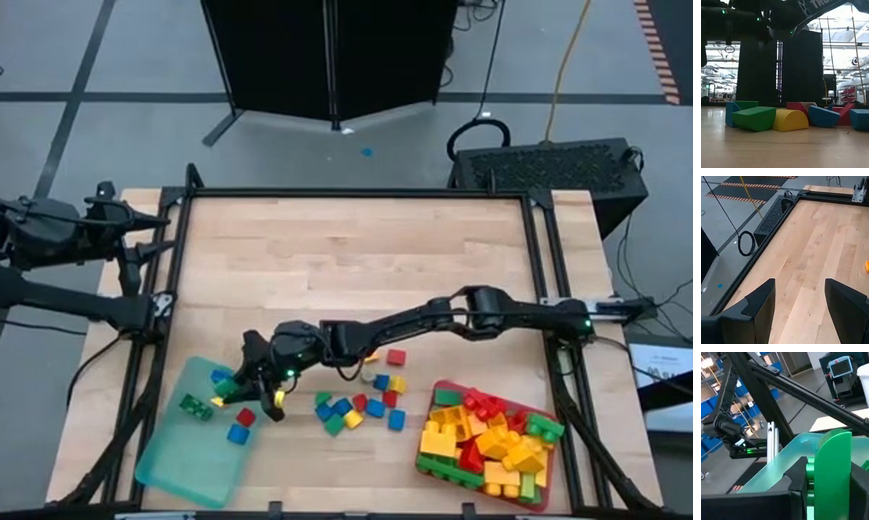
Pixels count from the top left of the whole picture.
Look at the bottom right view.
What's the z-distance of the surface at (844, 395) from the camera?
219.2 centimeters from the camera.
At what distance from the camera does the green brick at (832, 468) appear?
Maybe 7.5 centimeters.
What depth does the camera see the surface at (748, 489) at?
26.9 centimeters from the camera.
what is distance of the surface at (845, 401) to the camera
217.2 centimeters.
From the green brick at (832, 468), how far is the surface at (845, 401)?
Roughly 234.3 centimeters in a straight line.
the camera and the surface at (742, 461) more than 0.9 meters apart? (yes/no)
Yes
